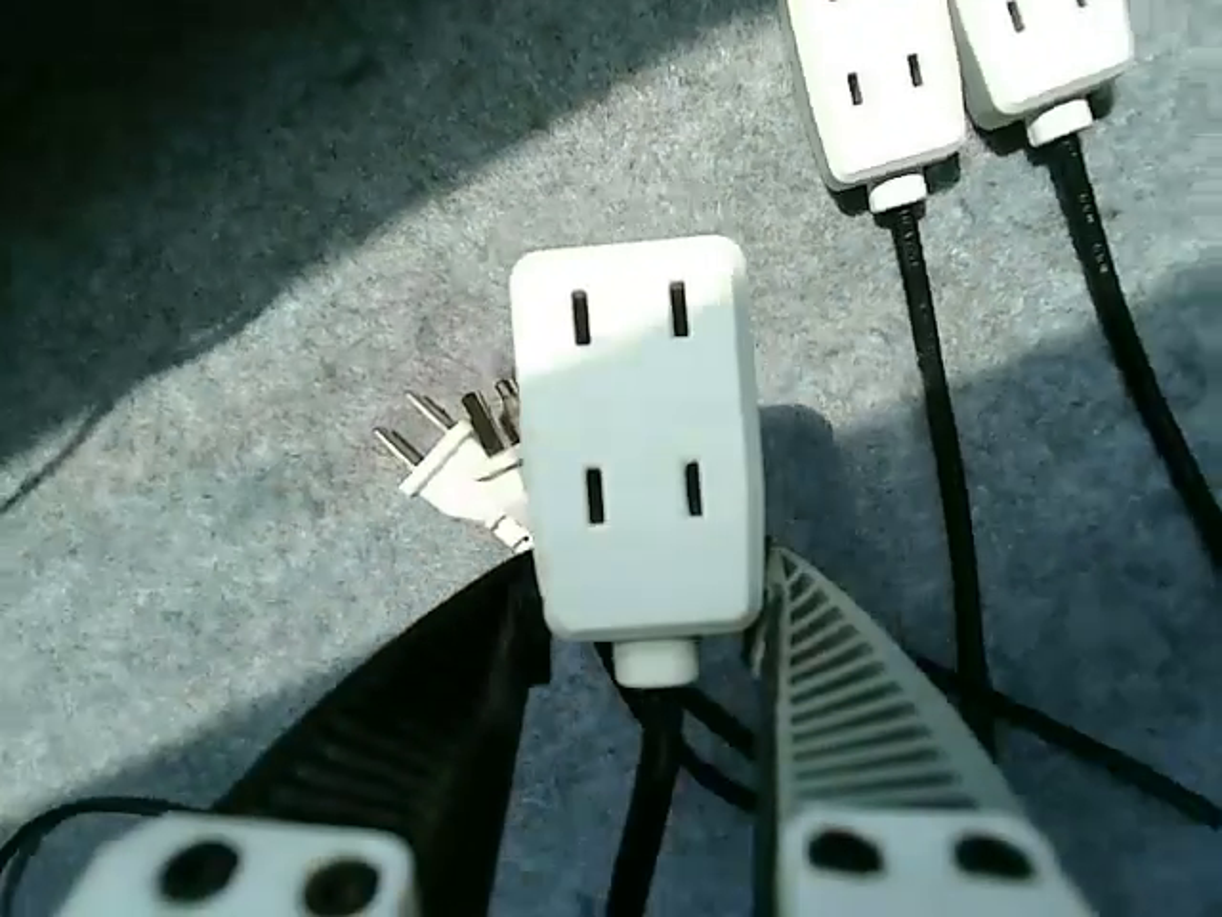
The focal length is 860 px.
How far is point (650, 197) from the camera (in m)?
0.200
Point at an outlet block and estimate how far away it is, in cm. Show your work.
Location: (634, 440)
Opposite edges: (622, 242), (658, 642)
Apparent size = √((658 − 622)² + (642 − 242)²) = 402 px
Physical size ≈ 5.4 cm
Depth = focal length × physical size ÷ apparent size = 860 × 5.4 ÷ 402 = 11.6 cm
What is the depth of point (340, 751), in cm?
9.0
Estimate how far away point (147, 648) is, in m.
0.238
